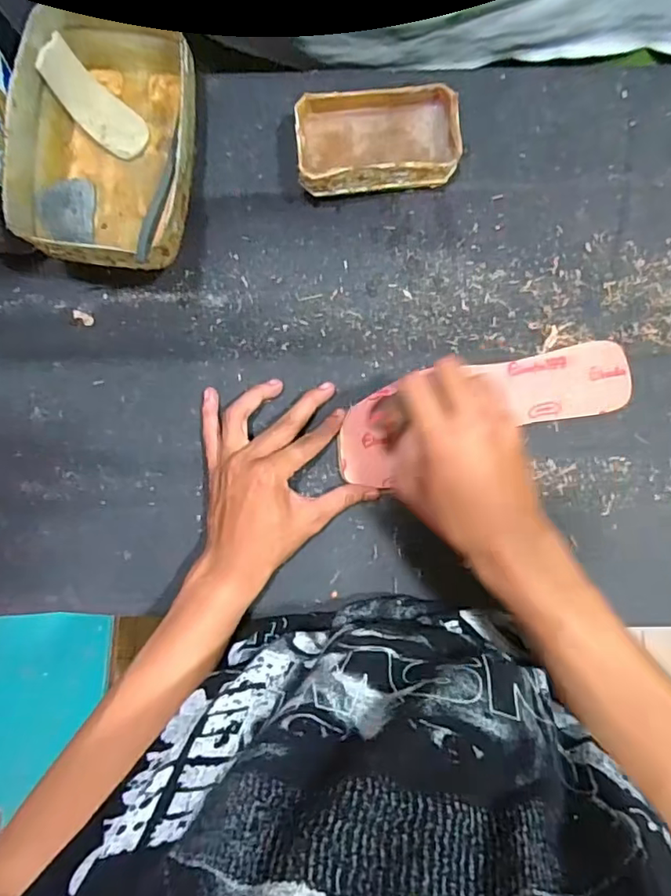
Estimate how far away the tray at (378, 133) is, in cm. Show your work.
Endpoints: (296, 147), (461, 134)
Actual size ≈ 13.3 cm
Size in the image = √((461 − 296)² + (147 − 134)²) = 166 px
Focal length ≈ 570 px
Distance from the camera = focal length × actual size ÷ size in the image = 570 × 13.3 ÷ 166 = 45.7 cm
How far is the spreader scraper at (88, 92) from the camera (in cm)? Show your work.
Endpoints: (40, 49), (141, 154)
Actual size ≈ 11.6 cm
Size in the image = √((141 − 40)² + (154 − 49)²) = 146 px
Distance from the camera = focal length × actual size ÷ size in the image = 570 × 11.6 ÷ 146 = 45.3 cm
